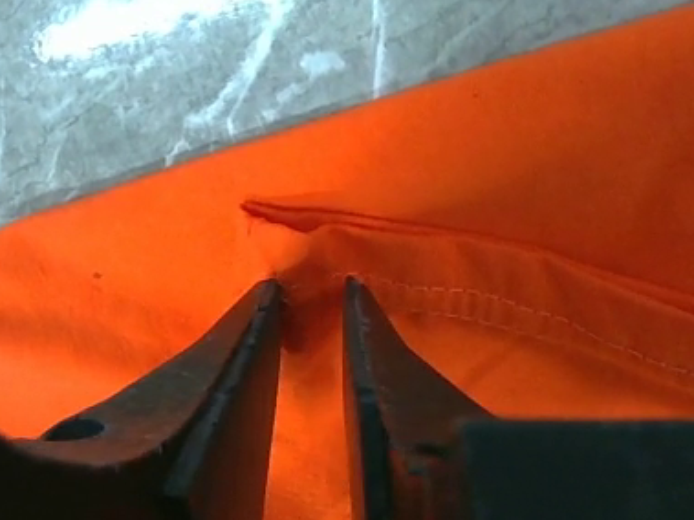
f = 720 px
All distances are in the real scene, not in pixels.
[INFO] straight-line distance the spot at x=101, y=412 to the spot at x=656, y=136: 10.0 centimeters
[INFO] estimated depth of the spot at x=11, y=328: 17.0 centimeters
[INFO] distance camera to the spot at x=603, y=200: 13.2 centimeters
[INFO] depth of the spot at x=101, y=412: 8.4 centimeters
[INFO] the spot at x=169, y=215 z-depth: 15.8 centimeters
